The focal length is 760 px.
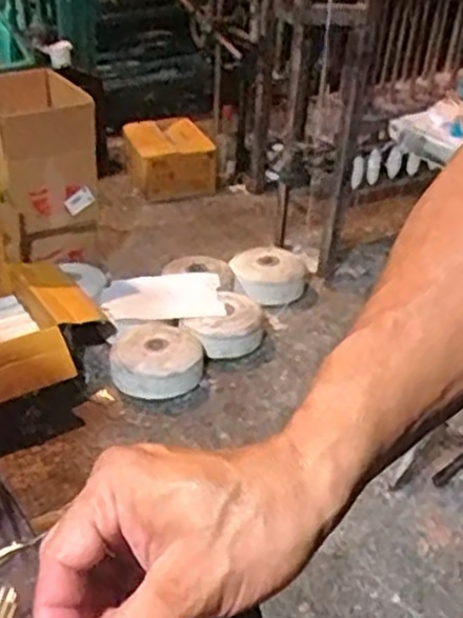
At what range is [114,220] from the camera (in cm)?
241.0

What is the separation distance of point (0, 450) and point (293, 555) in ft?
4.37

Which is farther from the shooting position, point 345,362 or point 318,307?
point 318,307

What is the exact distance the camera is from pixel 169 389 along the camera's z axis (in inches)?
65.47

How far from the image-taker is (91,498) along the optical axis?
296 mm

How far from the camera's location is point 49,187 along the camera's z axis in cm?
192.0

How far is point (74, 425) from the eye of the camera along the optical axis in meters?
1.62

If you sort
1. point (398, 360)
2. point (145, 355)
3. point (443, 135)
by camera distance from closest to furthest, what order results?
1. point (398, 360)
2. point (443, 135)
3. point (145, 355)

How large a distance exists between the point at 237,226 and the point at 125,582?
2.03m

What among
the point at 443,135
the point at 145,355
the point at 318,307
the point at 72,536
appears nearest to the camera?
the point at 72,536

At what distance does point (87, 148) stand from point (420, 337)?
5.814 ft

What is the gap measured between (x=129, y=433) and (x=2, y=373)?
0.30 m

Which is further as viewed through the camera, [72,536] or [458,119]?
[458,119]

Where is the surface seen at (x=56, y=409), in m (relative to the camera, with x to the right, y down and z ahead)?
(-0.383, 0.219, 1.610)

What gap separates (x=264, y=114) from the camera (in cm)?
260.1

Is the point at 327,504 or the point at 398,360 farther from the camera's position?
the point at 398,360

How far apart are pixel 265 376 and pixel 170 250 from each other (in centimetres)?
62.5

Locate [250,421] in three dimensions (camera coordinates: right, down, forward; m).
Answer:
(0.041, 0.247, 1.643)

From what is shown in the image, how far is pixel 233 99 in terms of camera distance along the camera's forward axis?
2.62 m

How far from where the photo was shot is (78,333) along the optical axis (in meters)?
1.72

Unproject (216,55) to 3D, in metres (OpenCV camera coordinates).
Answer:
(-0.056, -0.821, 2.535)

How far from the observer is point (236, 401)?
5.603ft

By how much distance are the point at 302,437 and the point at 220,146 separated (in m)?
2.34
